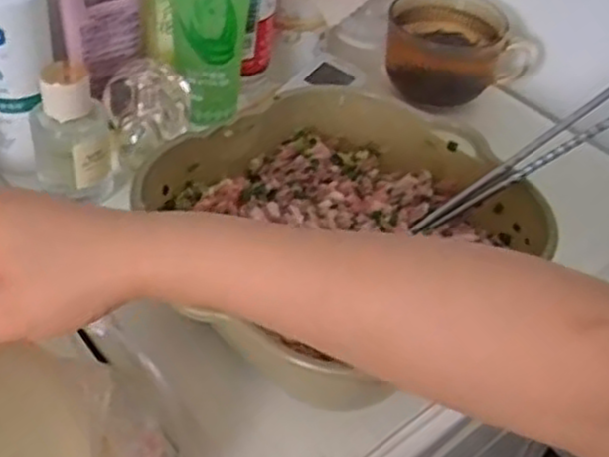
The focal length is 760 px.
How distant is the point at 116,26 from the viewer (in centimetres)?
54.2

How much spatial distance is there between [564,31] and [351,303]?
640mm

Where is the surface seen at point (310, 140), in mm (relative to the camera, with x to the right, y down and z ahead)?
(4, -64, 553)

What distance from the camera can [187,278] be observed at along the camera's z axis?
12.53 inches

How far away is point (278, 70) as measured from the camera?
69.2 centimetres

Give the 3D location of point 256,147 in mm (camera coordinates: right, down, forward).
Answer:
(-34, -58, 541)

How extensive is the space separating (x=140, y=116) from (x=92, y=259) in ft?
0.794

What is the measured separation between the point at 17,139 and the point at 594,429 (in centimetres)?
42.4

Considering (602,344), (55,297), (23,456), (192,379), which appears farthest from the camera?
(192,379)

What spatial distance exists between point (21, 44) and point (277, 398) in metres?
0.284

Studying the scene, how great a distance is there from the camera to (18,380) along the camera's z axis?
0.359 meters

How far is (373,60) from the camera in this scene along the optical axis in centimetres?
69.9

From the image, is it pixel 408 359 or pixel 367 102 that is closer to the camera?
pixel 408 359

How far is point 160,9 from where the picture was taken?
577mm

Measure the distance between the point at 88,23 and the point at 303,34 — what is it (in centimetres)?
21.1

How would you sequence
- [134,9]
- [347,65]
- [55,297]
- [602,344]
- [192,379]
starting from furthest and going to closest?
[347,65] > [134,9] > [192,379] > [55,297] > [602,344]

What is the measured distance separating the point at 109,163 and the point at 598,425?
38.2 cm

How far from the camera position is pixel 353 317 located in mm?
306

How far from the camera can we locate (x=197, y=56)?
1.851ft

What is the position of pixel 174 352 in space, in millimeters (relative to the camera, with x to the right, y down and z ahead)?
(-75, 71, 448)

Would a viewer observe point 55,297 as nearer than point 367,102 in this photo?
Yes

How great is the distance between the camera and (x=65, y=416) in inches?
14.29
